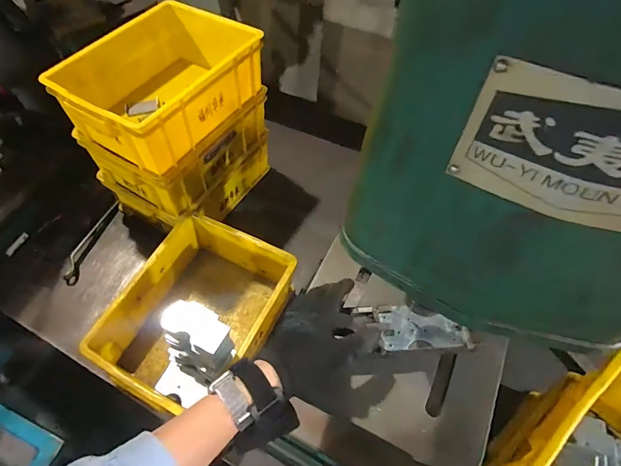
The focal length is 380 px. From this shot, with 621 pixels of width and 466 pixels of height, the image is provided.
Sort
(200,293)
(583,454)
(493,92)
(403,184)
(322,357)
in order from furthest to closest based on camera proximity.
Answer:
1. (200,293)
2. (583,454)
3. (322,357)
4. (403,184)
5. (493,92)

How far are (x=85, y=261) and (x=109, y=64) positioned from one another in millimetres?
430

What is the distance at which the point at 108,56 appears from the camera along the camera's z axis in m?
0.728

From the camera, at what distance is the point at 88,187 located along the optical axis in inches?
36.33

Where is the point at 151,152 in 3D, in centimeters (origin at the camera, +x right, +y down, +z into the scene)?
(-27.1, -13.5, 63.1)

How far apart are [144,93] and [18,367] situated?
1.139 meters

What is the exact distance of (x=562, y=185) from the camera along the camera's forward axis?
14.3 centimetres

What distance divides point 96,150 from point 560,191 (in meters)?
0.789

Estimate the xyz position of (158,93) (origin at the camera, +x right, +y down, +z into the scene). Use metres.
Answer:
(-0.325, -0.296, 0.793)

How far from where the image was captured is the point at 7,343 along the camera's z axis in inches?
50.97

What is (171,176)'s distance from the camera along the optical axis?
681 mm

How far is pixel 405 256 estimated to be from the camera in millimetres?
220

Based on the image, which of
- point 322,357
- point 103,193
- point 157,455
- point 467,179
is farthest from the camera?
point 103,193

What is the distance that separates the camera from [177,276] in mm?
809

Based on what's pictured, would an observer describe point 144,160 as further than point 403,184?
Yes

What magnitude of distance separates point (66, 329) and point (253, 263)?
42.3 cm

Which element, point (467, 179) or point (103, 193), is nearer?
point (467, 179)

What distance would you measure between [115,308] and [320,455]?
43.4 cm

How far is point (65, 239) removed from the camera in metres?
0.893

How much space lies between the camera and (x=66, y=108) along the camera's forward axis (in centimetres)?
66.4

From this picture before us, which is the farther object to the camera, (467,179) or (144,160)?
(144,160)

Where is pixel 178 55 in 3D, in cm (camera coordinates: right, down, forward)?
(-30.4, -40.7, 85.9)

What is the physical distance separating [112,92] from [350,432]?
805 millimetres
